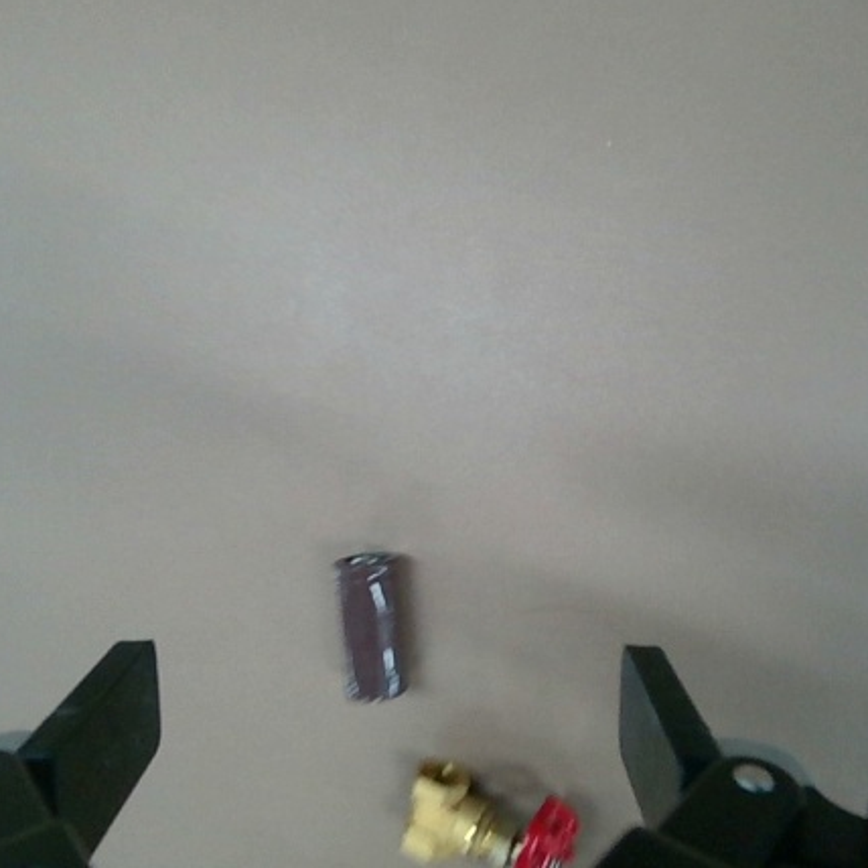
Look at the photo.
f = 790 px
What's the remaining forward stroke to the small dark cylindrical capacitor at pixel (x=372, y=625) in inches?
I'd say 7.1 in.

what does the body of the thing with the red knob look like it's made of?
brass or a similar yellow metal

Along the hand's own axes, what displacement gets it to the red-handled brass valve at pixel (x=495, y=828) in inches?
The move is 1.4 in right, 5.6 in down and 6.3 in forward.

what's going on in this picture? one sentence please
a gripper with two dark jaws is over a plain greyish surface with a small dark cylinder and a brass valve with a red handle on it.

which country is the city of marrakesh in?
marrakesh is in morocco.

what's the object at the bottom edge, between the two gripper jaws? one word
valve

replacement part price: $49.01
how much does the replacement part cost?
the replacement part costs $49.01.

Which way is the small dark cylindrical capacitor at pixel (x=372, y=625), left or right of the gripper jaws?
Confirmed: left.

